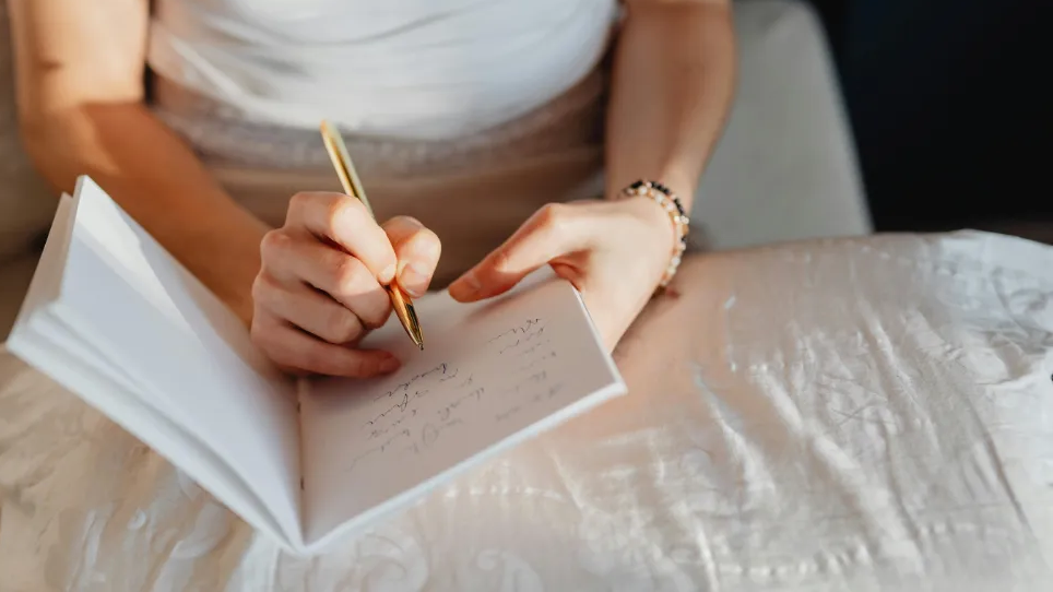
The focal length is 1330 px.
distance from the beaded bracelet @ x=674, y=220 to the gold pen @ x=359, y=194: 21.9 cm
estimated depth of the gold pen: 73.2 cm
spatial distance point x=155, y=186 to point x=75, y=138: 6.6 cm
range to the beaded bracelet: 83.3 cm
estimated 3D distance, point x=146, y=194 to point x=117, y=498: 23.1 cm
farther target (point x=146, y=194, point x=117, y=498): Point x=146, y=194
